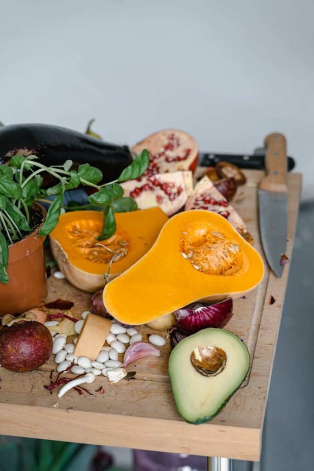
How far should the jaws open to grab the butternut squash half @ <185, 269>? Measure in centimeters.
9.8 cm
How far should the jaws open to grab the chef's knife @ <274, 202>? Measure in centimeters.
4.2 cm
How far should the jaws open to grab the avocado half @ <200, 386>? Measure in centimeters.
7.9 cm
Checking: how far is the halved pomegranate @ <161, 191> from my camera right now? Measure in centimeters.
129.7 cm
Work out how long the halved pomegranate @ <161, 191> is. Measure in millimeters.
98 mm
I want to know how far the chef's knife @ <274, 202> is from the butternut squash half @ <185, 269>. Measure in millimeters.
318 mm
